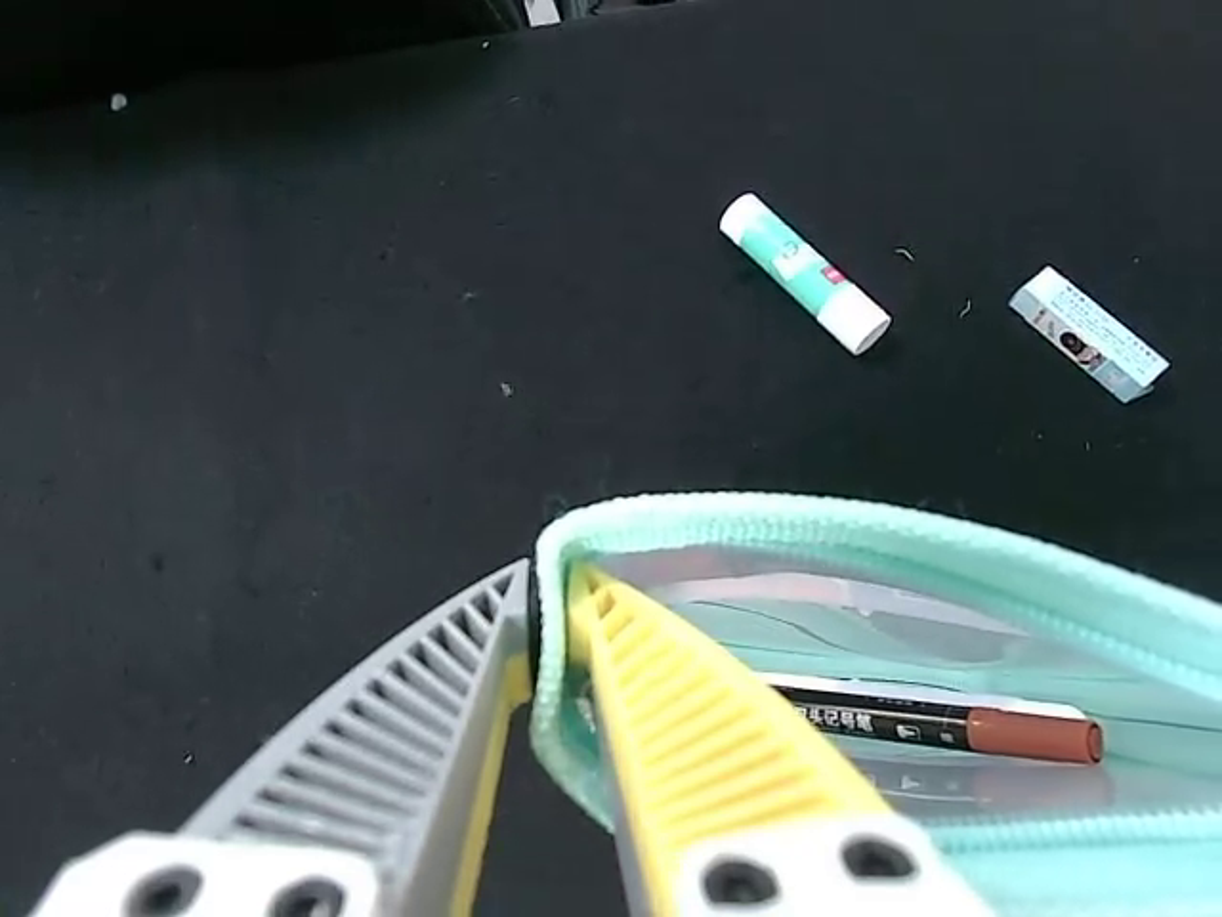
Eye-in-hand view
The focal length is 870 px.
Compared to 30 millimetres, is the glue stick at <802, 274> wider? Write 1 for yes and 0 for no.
0
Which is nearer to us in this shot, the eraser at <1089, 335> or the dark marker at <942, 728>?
The dark marker.
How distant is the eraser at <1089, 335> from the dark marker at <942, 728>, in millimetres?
150 millimetres.
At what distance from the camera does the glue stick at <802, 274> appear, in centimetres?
29.6 centimetres.
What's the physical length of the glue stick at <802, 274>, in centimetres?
6.9 centimetres.
